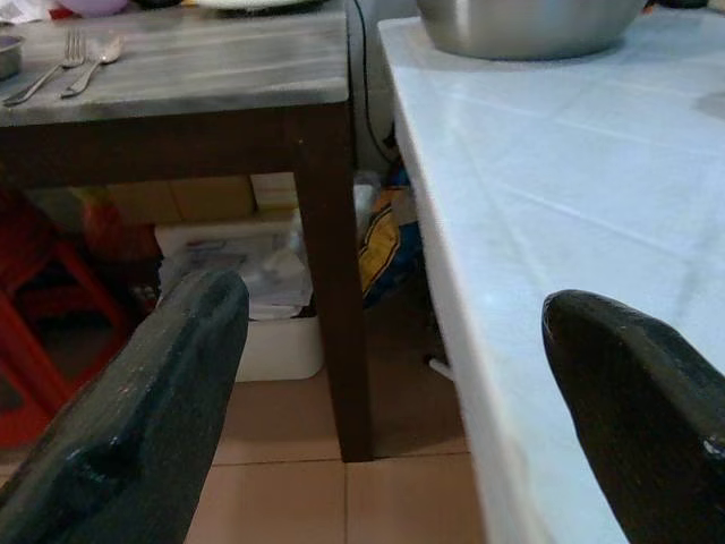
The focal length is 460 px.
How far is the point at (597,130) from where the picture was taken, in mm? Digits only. 302
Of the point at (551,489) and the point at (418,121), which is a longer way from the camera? point at (418,121)
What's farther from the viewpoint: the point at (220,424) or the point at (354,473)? point at (354,473)
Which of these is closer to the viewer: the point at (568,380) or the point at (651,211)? point at (568,380)
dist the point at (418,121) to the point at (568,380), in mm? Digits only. 274
